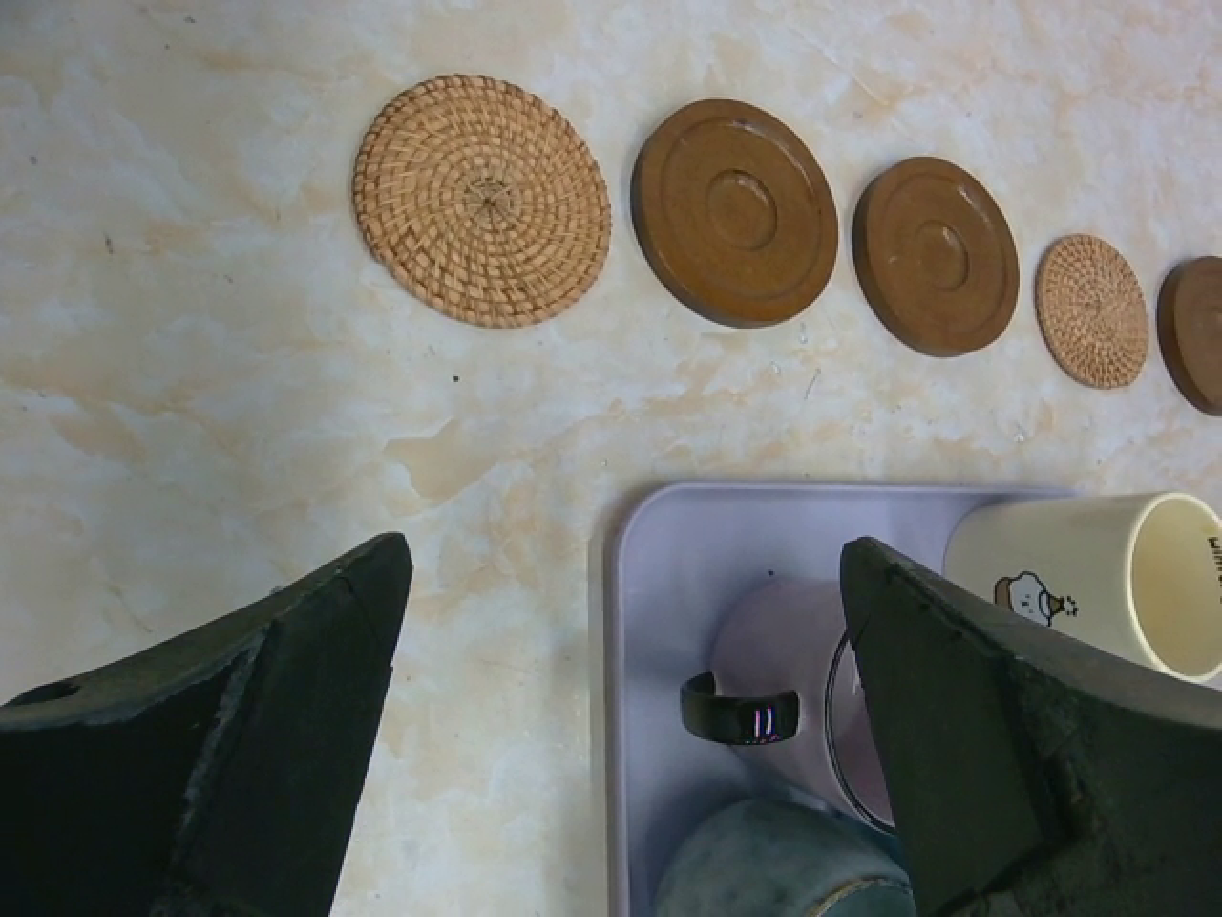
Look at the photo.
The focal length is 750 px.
grip width for the woven coaster @ (482, 201): 10.6 cm.
the round wooden coaster @ (732, 195) vs the woven coaster @ (482, 201) farther: The round wooden coaster.
the woven coaster @ (482, 201) ↔ the smooth brown coaster @ (936, 256) distance: 24.6 cm.
the smooth brown coaster @ (936, 256) observed depth: 39.9 cm.
